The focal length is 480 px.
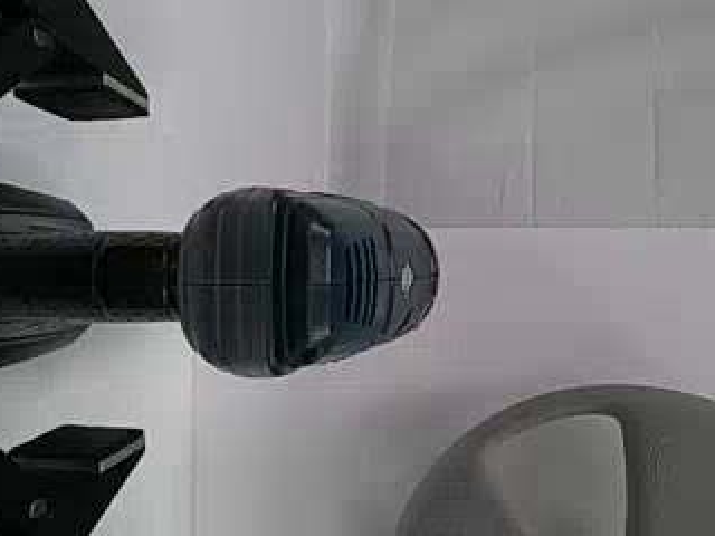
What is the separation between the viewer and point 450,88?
3.095 feet

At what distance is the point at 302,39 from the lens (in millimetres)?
749

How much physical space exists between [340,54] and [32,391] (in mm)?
889

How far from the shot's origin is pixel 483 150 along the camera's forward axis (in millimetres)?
930

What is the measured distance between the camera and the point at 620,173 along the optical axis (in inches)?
35.58

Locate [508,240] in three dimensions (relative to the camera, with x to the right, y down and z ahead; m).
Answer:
(0.111, -0.020, 0.353)

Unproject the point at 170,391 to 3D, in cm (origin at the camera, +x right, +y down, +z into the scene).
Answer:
(-13.3, 8.8, 34.5)

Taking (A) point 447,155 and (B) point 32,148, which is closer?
(B) point 32,148

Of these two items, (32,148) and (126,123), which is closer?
(32,148)

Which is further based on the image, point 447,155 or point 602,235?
point 447,155

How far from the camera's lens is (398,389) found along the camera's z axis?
1.169 feet

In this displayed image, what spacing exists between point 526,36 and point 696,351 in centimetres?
79.5

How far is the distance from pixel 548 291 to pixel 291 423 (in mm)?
214

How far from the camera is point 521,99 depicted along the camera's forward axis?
929 mm

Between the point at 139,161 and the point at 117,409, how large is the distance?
152 millimetres

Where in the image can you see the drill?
[242, 280]

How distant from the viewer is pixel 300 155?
736 millimetres

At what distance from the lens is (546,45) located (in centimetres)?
93.0
